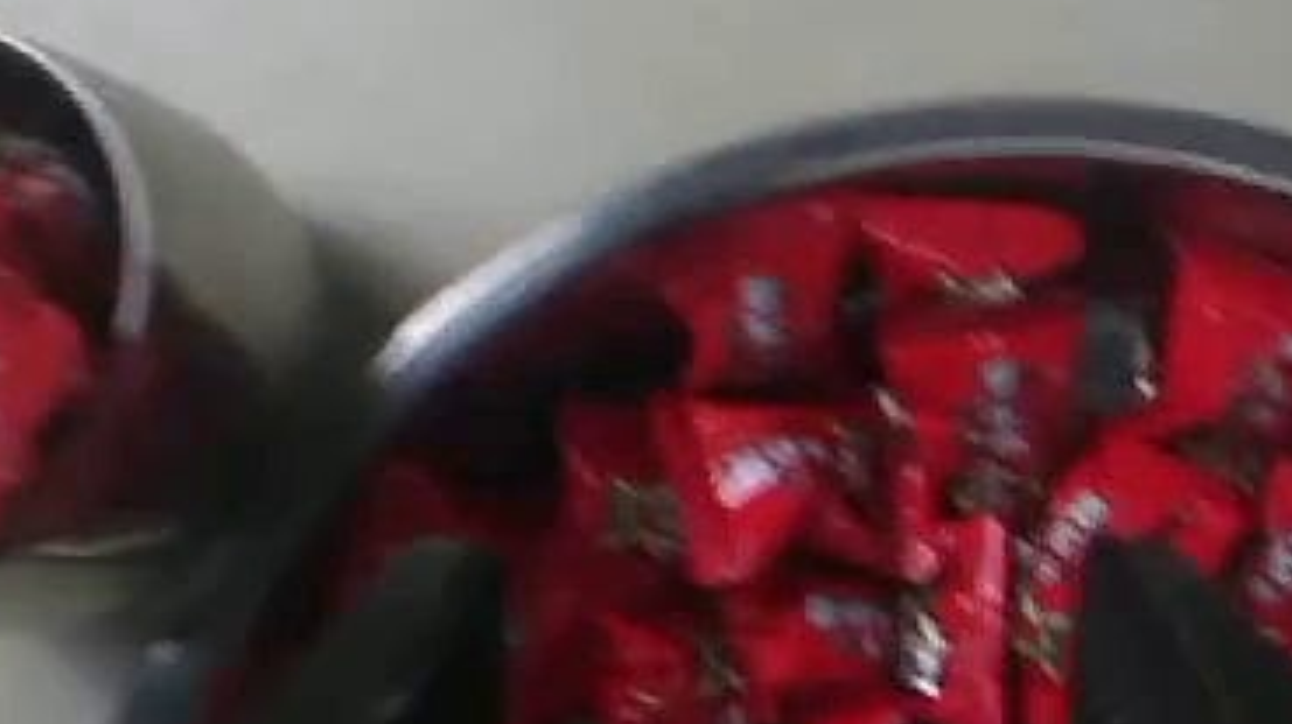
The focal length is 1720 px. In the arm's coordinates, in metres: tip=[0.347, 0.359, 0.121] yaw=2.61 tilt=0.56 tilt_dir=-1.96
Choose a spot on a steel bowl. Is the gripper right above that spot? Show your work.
Steel bowl: pixel (1087, 124)
Spot straight below the gripper: (852, 603)
Gap right in the picture ~ 0.030 m
Gap up in the picture ~ 0.061 m
Picture right, in the arm's axes = (cos(yaw), sin(yaw)) = (cos(2.61), sin(2.61)) = (-0.862, 0.507)
Picture up, in the arm's axes = (-sin(yaw), cos(yaw)) = (-0.507, -0.862)
Move = gap right * picture right + gap up * picture up = 0.030 * (-0.862, 0.507) + 0.061 * (-0.507, -0.862) = (-0.057, -0.037) m
Target = tip + move = (0.347, 0.359) + (-0.057, -0.037) = (0.290, 0.322) m
Length of the move = sqrt((-0.057)**2 + (-0.037)**2) = 0.068 m
Lined up (within 0.02 m)? 0.068 >= 0.02, so no
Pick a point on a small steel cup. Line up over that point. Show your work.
Small steel cup: pixel (215, 243)
Spot straight below the gripper: (852, 603)
Gap right in the picture ~ -0.074 m
Gap up in the picture ~ 0.041 m
Picture right, in the arm's axes = (cos(yaw), sin(yaw)) = (cos(2.61), sin(2.61)) = (-0.862, 0.507)
Picture up, in the arm's axes = (-sin(yaw), cos(yaw)) = (-0.507, -0.862)
Move = gap right * picture right + gap up * picture up = -0.074 * (-0.862, 0.507) + 0.041 * (-0.507, -0.862) = (0.043, -0.073) m
Target = tip + move = (0.347, 0.359) + (0.043, -0.073) = (0.390, 0.286) m
Length of the move = sqrt(0.043**2 + (-0.073)**2) = 0.085 m
Already lined up (within 0.02 m)? 0.085 >= 0.02, so no
